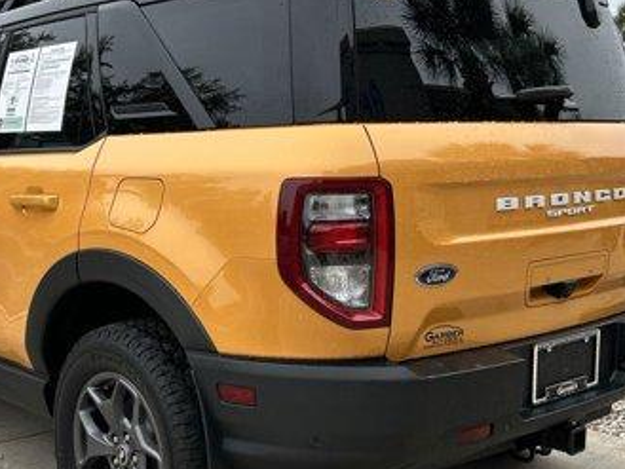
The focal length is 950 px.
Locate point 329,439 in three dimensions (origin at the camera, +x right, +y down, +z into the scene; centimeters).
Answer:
(4, 52, 239)

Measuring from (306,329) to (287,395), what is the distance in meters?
0.18

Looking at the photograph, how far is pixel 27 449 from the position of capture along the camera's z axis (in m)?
4.04

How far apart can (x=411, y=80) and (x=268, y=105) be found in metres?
0.38

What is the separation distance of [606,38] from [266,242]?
1.66 metres

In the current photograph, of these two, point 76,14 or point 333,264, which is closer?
point 333,264

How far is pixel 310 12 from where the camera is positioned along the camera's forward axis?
8.26 ft

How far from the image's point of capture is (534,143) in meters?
2.80

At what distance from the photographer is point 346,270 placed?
7.81ft

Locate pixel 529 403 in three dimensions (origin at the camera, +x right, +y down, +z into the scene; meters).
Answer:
(0.62, 0.49, 2.75)

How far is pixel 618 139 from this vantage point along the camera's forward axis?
3.15m

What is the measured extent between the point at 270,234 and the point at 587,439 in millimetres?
2584

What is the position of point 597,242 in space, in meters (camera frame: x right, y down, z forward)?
(0.88, 0.03, 3.02)

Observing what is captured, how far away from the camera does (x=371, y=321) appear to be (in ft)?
7.83

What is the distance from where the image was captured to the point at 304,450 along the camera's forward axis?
242 cm

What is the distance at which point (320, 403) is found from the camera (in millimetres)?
2368

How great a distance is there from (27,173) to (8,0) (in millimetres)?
1221

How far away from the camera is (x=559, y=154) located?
2864mm

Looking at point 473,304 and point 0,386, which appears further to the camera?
point 0,386

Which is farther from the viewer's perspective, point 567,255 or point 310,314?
point 567,255

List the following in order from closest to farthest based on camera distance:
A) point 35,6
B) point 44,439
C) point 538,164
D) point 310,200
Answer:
1. point 310,200
2. point 538,164
3. point 35,6
4. point 44,439

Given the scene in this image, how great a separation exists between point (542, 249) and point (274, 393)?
924mm

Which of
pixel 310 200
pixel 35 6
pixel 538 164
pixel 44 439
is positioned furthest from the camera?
pixel 44 439
